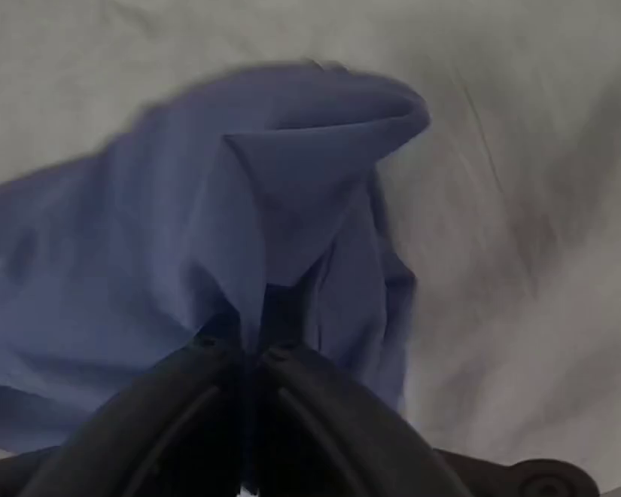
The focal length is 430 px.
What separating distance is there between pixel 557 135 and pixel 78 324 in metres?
0.240

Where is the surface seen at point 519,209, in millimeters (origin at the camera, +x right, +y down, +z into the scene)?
(83, -11, 158)

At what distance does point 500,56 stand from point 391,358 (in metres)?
0.137

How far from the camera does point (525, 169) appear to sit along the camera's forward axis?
6.29 inches

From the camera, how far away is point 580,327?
0.143 m

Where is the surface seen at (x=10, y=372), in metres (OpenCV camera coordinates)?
(-0.170, 0.085, 0.209)

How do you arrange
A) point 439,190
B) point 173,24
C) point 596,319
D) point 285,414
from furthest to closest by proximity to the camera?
point 173,24
point 439,190
point 596,319
point 285,414

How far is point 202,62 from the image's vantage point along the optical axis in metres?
0.222

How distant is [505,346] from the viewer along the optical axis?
0.498 feet

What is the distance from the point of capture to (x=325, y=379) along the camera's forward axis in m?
0.085

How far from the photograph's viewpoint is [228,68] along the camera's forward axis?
21.5cm

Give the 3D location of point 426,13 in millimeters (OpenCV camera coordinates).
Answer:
(61, -111, 185)

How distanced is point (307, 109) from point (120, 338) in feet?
0.463

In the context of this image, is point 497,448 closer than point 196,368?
No

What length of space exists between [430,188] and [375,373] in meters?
0.076

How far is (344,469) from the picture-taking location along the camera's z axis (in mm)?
65

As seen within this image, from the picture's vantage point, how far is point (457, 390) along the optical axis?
0.511ft

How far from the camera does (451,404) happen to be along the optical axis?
15.6cm

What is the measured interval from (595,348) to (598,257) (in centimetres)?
3.4

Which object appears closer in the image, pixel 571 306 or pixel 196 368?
pixel 196 368

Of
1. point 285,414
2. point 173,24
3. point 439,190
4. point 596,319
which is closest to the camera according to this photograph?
point 285,414

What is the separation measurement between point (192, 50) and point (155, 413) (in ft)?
0.712
